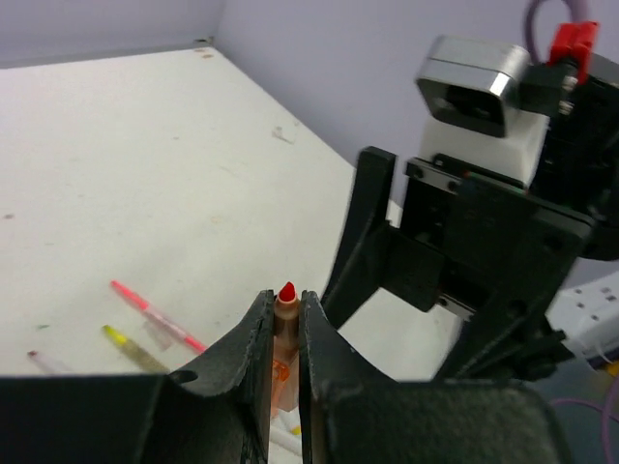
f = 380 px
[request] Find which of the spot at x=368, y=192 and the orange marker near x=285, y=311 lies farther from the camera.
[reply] spot at x=368, y=192
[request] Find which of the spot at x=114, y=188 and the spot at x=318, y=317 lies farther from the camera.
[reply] spot at x=114, y=188
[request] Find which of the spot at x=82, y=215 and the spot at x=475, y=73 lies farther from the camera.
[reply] spot at x=82, y=215
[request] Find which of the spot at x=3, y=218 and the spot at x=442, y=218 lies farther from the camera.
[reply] spot at x=3, y=218
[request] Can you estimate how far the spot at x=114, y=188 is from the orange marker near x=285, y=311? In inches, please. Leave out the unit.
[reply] 15.9
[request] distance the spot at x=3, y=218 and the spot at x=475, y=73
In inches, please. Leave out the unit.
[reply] 16.9
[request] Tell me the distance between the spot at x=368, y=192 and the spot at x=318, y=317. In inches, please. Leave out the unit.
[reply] 4.3
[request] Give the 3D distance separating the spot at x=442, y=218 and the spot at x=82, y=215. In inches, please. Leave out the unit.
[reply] 14.9
